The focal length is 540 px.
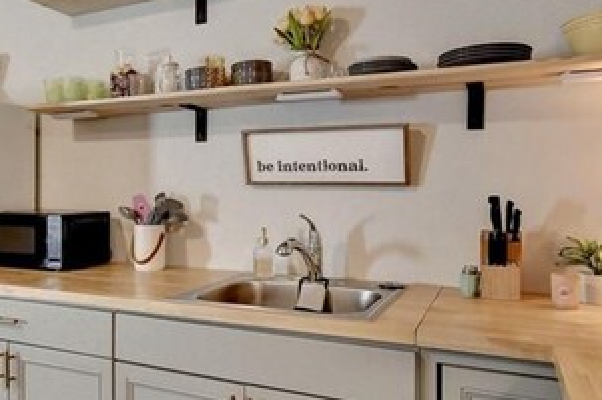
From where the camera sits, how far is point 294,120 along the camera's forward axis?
6.96ft

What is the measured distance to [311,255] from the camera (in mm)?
2039

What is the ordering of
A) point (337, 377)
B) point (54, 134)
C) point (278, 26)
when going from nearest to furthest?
point (337, 377)
point (278, 26)
point (54, 134)

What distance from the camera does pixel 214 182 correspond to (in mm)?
2233

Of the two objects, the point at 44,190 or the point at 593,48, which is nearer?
the point at 593,48

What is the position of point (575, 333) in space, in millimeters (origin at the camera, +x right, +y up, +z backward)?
(630, -314, -1407)

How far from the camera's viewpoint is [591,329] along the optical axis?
1.45 m

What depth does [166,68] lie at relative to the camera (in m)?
2.11

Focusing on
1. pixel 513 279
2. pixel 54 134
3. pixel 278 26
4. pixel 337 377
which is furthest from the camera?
pixel 54 134

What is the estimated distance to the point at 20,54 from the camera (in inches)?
99.9

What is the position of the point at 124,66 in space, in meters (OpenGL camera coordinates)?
(-0.75, 0.56, -2.19)

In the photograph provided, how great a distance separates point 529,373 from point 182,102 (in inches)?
57.4

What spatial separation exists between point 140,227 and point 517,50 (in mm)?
1469

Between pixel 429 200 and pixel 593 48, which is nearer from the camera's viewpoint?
pixel 593 48

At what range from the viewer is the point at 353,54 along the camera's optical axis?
205 centimetres

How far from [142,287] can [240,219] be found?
1.77ft

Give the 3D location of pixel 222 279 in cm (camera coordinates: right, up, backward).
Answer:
(-30, -29, -199)

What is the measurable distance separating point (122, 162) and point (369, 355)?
4.87 feet

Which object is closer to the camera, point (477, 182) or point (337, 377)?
point (337, 377)

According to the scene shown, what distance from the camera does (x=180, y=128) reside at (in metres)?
2.27

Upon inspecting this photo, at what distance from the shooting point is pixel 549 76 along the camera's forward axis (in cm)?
181

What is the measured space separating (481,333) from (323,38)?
1.21 metres

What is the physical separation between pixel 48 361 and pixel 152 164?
93 centimetres
